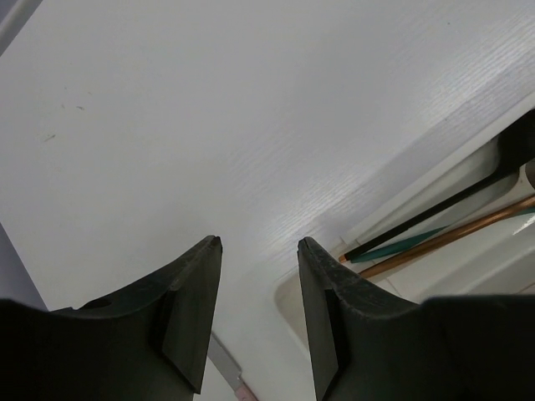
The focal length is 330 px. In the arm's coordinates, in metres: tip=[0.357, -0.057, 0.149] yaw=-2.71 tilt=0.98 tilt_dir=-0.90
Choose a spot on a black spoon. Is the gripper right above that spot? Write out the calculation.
Black spoon: at (517, 138)
Going straight down, the gripper lands at: (316, 230)
Offset right in the image: about 0.132 m
Offset up in the image: about 0.058 m
Image right, in the arm's axes = (cos(yaw), sin(yaw)) = (cos(-2.71), sin(-2.71)) = (-0.908, -0.418)
Image up, in the arm's axes = (-sin(yaw), cos(yaw)) = (0.418, -0.908)
Move = offset right * image right + offset up * image up = 0.132 * (-0.908, -0.418) + 0.058 * (0.418, -0.908) = (-0.096, -0.108) m
Goal = tip + move = (0.357, -0.057) + (-0.096, -0.108) = (0.261, -0.165) m
Length of the move = sqrt((-0.096)^2 + (-0.108)^2) = 0.144 m
Lined up (within 0.02 m)? 0.144 >= 0.02, so no
